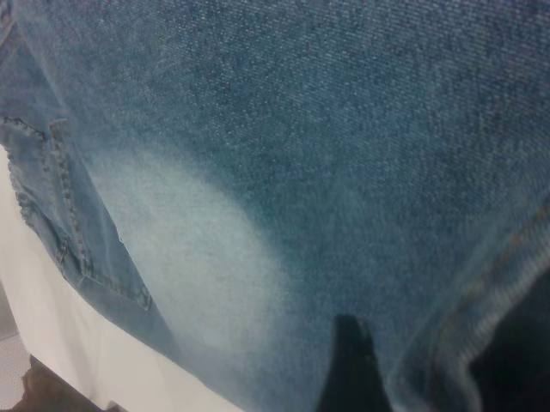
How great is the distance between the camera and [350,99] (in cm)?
15.7

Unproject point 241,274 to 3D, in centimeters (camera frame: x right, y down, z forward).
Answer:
(-1.2, 2.6, 21.5)

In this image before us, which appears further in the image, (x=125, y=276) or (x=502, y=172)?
(x=125, y=276)

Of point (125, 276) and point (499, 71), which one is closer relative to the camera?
point (499, 71)

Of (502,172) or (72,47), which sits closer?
(502,172)

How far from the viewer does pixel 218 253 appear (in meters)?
0.223

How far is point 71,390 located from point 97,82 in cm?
45.1

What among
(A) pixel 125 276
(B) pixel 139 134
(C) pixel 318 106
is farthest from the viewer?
(A) pixel 125 276

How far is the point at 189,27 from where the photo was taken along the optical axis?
0.608ft

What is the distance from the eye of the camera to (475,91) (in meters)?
0.128

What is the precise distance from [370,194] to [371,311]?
0.134ft

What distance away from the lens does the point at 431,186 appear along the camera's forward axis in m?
0.146

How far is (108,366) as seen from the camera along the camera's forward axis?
0.449m

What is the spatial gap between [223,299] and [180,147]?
70 mm

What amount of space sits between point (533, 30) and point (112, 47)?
0.169 m

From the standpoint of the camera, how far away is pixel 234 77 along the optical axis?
18.2 centimetres

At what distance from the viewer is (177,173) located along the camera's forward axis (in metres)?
0.223

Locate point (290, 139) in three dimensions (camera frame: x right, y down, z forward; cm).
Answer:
(0.7, -2.4, 17.8)

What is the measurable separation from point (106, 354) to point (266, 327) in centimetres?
28.0

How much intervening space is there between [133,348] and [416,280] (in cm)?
28.2

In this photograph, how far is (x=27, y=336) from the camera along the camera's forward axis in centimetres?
69.4

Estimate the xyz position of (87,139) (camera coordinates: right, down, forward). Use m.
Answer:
(-0.097, -0.038, 0.277)

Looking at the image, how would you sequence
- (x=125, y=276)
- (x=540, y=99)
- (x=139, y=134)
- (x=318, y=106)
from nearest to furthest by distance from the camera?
(x=540, y=99), (x=318, y=106), (x=139, y=134), (x=125, y=276)
